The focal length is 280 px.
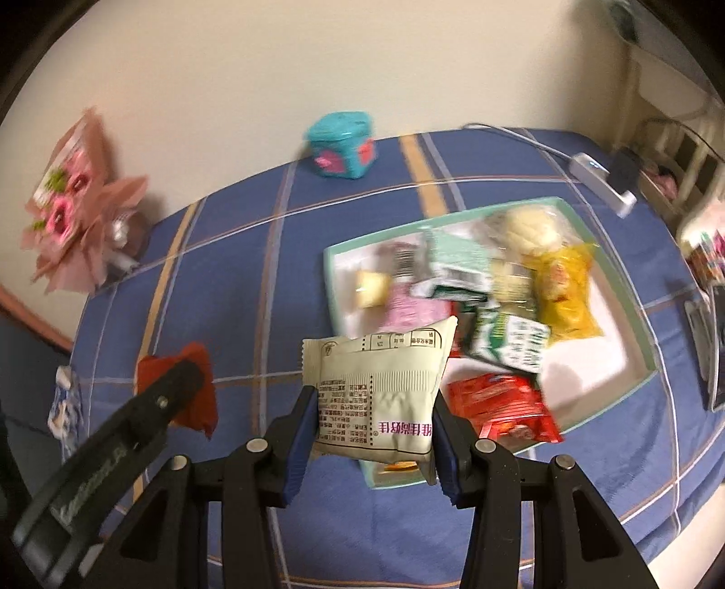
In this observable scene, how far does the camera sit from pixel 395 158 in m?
0.381

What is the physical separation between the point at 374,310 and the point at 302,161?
1.118 ft

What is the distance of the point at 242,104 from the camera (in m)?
0.323

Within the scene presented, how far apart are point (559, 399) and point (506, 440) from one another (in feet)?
0.226

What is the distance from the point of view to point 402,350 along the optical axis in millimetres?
100

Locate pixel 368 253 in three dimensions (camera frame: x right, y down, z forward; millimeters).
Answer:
(1, -71, 295)

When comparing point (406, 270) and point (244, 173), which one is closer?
point (406, 270)

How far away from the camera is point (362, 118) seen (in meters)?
0.312

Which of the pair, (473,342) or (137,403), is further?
(473,342)

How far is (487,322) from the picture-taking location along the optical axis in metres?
0.209

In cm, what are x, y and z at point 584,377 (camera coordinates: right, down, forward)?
(20.5, 5.5, 20.1)

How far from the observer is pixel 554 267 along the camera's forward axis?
206mm

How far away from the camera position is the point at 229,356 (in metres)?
0.286

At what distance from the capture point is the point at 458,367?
0.233 meters

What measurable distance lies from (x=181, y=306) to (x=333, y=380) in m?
0.346

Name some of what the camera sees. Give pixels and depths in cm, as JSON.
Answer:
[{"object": "cream snack packet", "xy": [381, 385], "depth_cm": 9.9}]

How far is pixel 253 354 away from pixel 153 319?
0.225 meters

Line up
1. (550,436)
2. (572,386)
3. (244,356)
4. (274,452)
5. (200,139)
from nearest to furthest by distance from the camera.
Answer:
(274,452), (550,436), (572,386), (244,356), (200,139)
